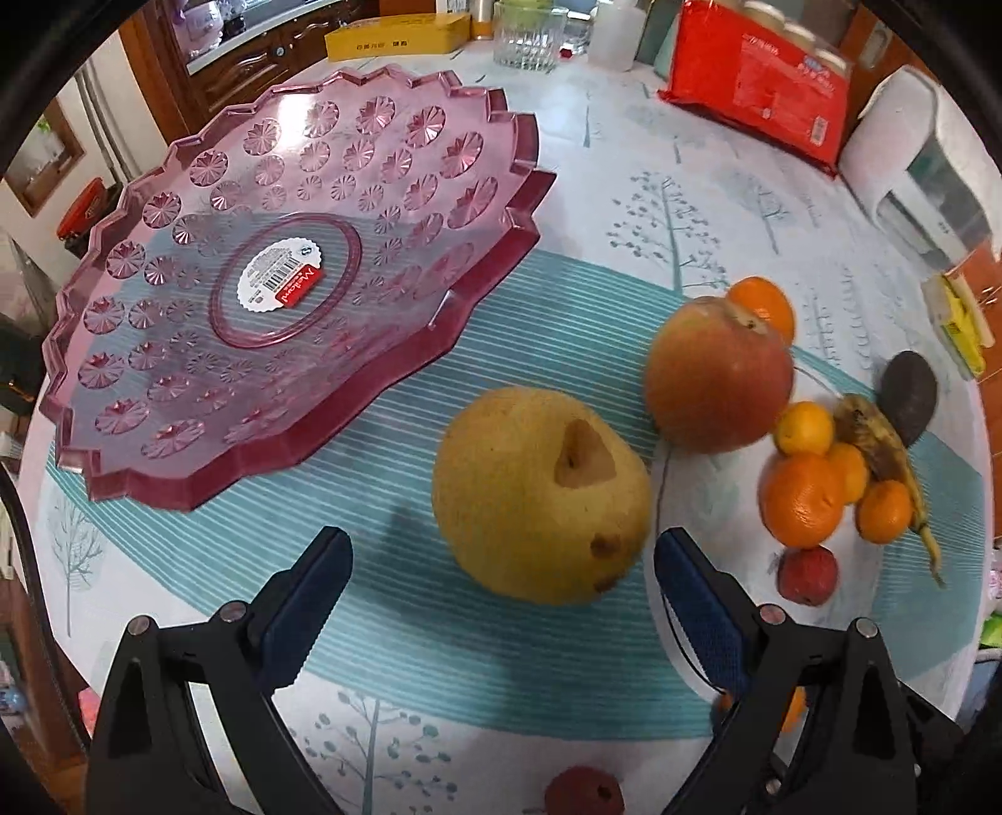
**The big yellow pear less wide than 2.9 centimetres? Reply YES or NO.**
NO

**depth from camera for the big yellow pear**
Estimated at 9.5 centimetres.

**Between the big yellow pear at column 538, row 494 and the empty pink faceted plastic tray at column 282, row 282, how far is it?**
~17.7 centimetres

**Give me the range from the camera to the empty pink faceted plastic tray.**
17.4 centimetres, roughly.

